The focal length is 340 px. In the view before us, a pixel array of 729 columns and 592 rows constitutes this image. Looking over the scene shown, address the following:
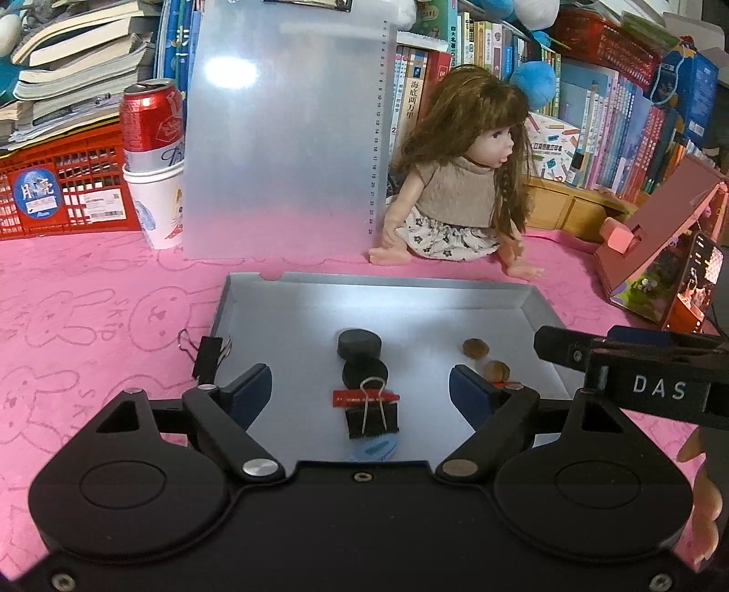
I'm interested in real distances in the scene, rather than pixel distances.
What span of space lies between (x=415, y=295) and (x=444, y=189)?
142 mm

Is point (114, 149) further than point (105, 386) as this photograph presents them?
Yes

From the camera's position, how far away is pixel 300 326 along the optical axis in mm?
274

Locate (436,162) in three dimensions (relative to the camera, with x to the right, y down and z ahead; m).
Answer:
(0.082, -0.138, 0.354)

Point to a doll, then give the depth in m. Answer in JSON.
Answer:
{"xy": [456, 201], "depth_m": 0.373}

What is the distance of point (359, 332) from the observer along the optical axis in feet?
0.877

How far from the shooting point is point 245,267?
331 millimetres

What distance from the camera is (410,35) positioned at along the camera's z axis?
0.321 metres

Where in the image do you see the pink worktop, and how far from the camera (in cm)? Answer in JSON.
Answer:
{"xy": [114, 310], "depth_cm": 25.4}

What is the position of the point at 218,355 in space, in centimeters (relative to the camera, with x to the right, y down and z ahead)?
(-9.3, 4.4, 20.3)

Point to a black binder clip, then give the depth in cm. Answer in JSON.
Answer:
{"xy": [372, 421], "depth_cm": 20.9}

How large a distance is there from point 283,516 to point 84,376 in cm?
25.9

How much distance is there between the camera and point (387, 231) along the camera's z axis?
36.4 cm

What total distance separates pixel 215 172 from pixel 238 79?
0.336ft

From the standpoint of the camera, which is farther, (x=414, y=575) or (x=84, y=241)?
(x=84, y=241)

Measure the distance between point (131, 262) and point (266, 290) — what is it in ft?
0.572

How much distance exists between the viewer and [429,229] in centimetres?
40.7

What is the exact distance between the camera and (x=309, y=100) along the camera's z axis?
1.048ft

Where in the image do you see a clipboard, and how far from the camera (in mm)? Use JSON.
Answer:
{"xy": [283, 137], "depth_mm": 324}

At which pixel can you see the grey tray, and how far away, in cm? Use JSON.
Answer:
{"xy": [542, 310], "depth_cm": 30.7}

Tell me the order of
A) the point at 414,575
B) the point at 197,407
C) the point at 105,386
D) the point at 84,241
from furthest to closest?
the point at 84,241 > the point at 105,386 > the point at 197,407 > the point at 414,575

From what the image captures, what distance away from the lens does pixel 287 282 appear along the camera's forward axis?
283mm
